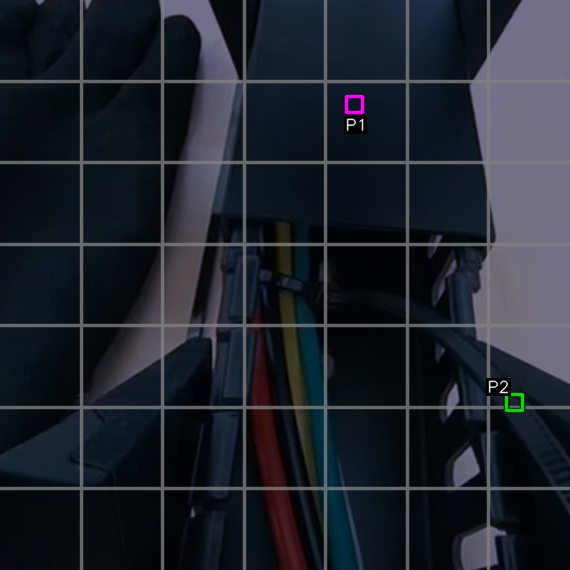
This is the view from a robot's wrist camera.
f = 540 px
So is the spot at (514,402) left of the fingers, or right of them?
Right
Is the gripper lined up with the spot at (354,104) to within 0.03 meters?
No
